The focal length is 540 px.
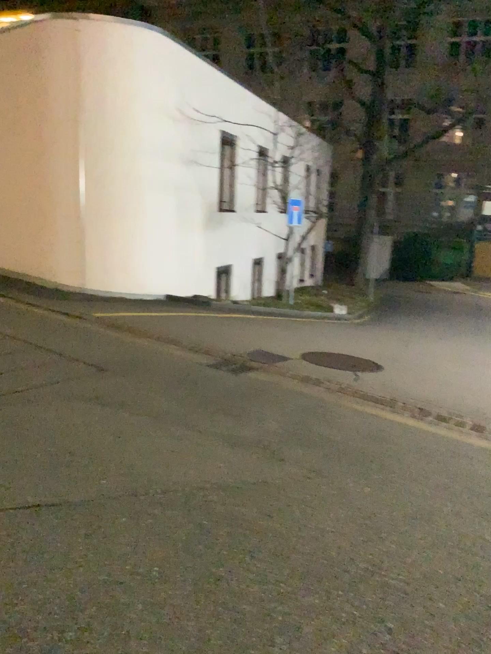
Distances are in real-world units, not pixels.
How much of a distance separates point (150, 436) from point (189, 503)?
3.12ft

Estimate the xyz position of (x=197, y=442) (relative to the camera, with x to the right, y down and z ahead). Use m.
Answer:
(-0.34, 0.88, 3.91)

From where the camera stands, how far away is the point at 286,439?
4.09 meters

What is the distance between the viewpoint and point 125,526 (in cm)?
279

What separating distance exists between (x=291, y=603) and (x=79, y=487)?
4.63 feet

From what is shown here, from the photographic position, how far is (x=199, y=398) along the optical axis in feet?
15.8

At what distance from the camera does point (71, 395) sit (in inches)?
180

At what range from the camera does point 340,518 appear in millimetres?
3045

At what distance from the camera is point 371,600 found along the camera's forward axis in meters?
2.42

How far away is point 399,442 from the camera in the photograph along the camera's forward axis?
4199 mm

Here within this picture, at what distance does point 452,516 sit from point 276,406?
1909mm

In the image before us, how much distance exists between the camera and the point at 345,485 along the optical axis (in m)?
3.43

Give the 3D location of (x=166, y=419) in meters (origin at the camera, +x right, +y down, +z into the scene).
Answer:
(-0.62, 0.78, 4.29)

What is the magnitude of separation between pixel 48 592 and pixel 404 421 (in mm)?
3224

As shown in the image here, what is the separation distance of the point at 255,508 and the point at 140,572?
82cm

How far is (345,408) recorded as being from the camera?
4852 millimetres

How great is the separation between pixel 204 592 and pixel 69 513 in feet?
3.00

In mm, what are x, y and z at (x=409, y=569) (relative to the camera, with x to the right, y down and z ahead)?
(802, 1219, 2652)
